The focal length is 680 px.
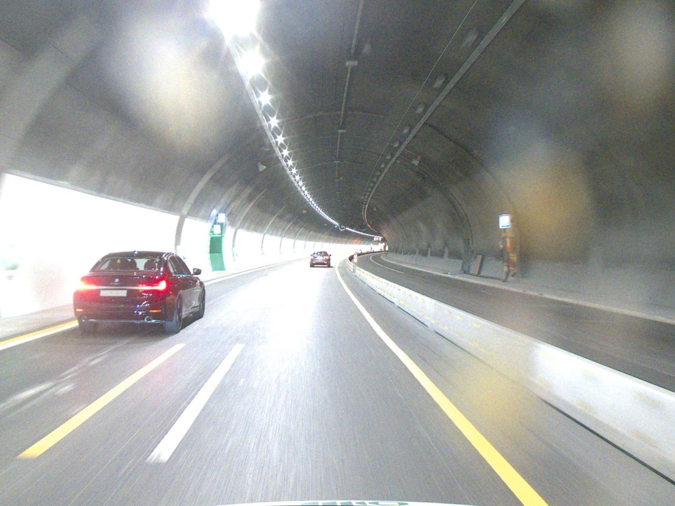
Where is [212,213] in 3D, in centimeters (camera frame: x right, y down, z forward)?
(-756, -228, 4115)

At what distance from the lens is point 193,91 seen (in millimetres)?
21643

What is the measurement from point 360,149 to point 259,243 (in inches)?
1077

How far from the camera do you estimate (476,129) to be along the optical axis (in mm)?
29416

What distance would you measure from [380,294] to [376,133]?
17.3 m

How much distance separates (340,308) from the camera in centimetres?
1823

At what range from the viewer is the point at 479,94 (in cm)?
2530

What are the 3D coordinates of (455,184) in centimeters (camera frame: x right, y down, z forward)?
(708, -396, 4109)

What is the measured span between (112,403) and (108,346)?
418 cm

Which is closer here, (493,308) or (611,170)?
(493,308)

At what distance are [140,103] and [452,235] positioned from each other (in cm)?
3561

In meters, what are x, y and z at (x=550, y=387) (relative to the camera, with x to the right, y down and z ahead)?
(2.19, 1.32, 7.09)

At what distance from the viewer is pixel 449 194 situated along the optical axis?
147ft

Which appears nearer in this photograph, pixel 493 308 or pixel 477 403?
pixel 477 403

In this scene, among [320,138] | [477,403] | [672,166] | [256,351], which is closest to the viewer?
[477,403]

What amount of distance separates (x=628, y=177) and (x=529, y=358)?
593 inches

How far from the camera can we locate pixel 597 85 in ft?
61.8

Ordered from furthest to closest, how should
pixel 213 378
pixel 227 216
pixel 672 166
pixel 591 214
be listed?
pixel 227 216 → pixel 591 214 → pixel 672 166 → pixel 213 378

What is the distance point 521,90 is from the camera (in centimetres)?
2272

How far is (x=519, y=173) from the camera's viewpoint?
29.8 m

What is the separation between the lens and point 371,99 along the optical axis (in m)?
31.2

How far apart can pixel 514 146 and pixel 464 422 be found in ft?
75.5

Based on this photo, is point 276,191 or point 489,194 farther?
point 276,191
